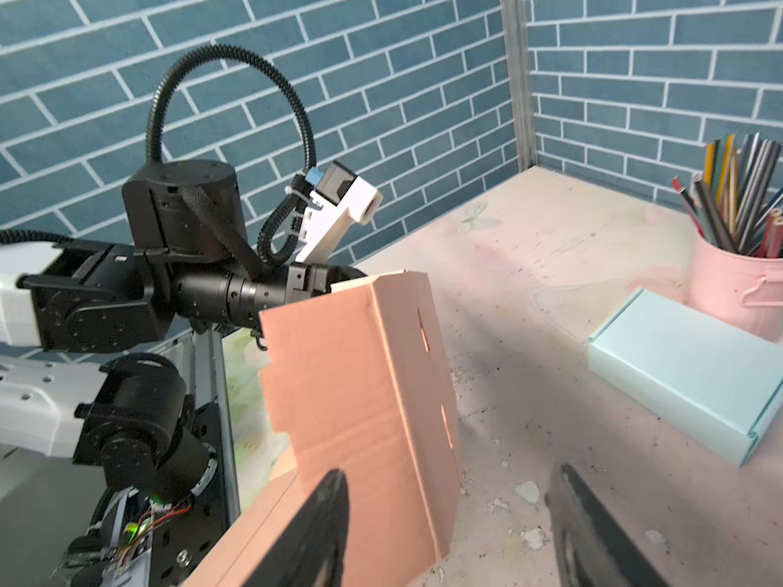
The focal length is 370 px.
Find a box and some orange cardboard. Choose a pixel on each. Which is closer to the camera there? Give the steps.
Box: pixel (707, 374), depth ≈ 34.1 cm
Orange cardboard: pixel (355, 377), depth ≈ 12.2 cm
Comparison: 12.2 < 34.1
Closer: orange cardboard
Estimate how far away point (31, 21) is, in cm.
43.5
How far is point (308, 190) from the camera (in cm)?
32.7
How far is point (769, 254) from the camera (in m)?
0.324
